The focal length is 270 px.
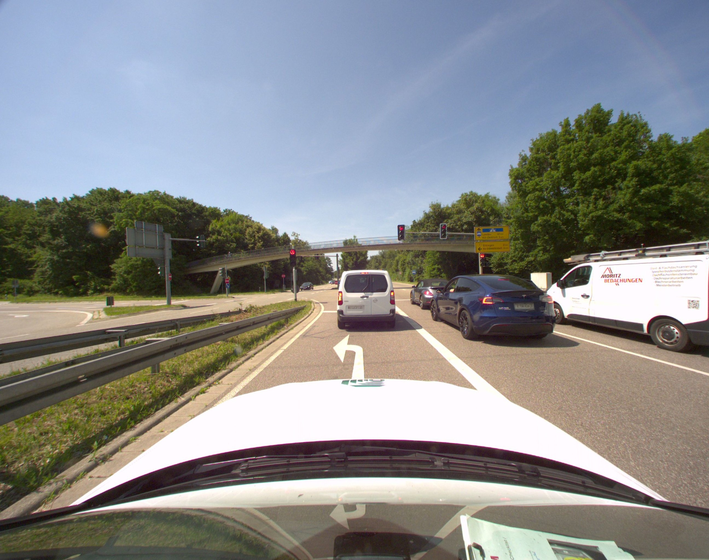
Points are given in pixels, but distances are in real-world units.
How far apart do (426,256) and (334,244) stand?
1017 inches

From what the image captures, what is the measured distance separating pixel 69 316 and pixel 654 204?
4078 cm

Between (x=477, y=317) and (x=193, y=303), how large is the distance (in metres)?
26.6

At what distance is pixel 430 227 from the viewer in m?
39.3

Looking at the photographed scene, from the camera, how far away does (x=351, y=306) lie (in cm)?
785

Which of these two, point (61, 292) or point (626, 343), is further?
point (61, 292)

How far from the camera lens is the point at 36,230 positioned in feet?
177

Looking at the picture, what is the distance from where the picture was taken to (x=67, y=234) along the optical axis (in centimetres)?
4634

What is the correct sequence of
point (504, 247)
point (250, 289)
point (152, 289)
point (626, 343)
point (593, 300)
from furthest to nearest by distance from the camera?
1. point (250, 289)
2. point (152, 289)
3. point (504, 247)
4. point (593, 300)
5. point (626, 343)

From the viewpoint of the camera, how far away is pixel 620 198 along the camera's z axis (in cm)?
1705

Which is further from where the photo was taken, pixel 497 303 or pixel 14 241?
pixel 14 241

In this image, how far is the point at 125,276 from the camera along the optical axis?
45.1 meters

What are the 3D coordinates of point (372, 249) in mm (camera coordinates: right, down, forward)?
(1954, -4173, 38890)

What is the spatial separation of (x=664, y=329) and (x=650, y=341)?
494 mm

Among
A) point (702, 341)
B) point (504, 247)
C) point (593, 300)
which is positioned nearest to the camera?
point (702, 341)

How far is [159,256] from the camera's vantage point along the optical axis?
20.6 m

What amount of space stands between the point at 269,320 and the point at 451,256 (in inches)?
1492

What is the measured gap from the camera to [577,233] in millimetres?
20958

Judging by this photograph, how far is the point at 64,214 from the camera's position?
46686 mm

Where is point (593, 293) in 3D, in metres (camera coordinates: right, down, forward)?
(6.22, 0.39, 7.06)

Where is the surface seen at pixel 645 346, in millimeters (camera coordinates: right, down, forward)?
(6108, 1421, 5661)

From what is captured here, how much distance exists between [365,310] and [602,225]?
64.9ft
